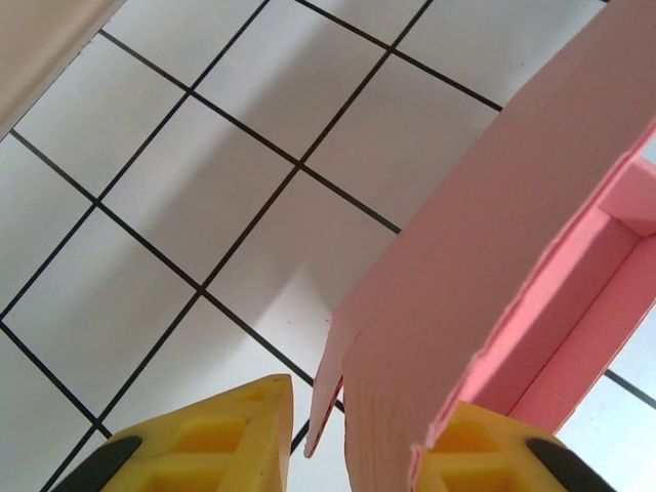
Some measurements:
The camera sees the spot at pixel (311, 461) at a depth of 22.0 cm.
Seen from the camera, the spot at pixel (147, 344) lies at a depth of 24.7 cm.
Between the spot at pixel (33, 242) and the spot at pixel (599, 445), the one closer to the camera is the spot at pixel (599, 445).
